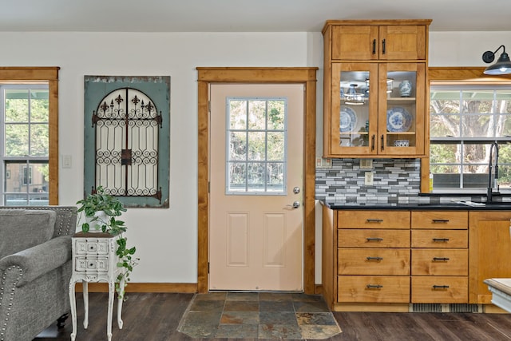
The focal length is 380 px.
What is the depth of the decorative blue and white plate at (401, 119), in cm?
327.3
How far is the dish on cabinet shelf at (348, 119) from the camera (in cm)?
328.5
